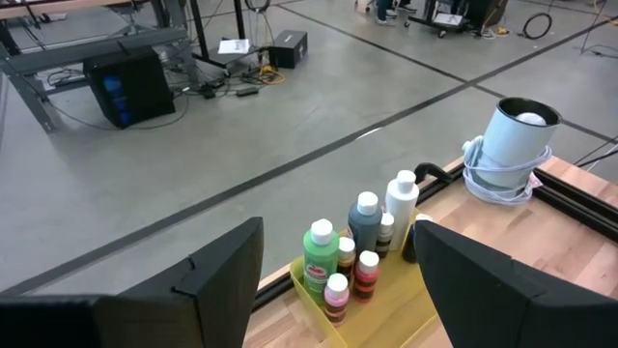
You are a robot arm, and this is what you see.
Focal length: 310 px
Find the depth of the spot at pixel (93, 272). Report lengths in feet.
about 4.9ft
Camera distance of the spot at pixel (55, 120)? Report lengths in feet.
about 8.2ft
Can you see whether the spot at pixel (589, 123) or the spot at pixel (48, 205) is farther from the camera?
the spot at pixel (589, 123)
Give the 3D distance separating the spot at pixel (378, 193) and the spot at pixel (93, 272). Report lengths in feet.
about 5.0ft
I'd like to know the distance between the spot at pixel (589, 123) and the spot at pixel (55, 120). Report lengths in feet.
about 13.9ft
how far between the spot at pixel (452, 251) and the spot at pixel (566, 68)
Report lengths in feet.
about 13.7ft
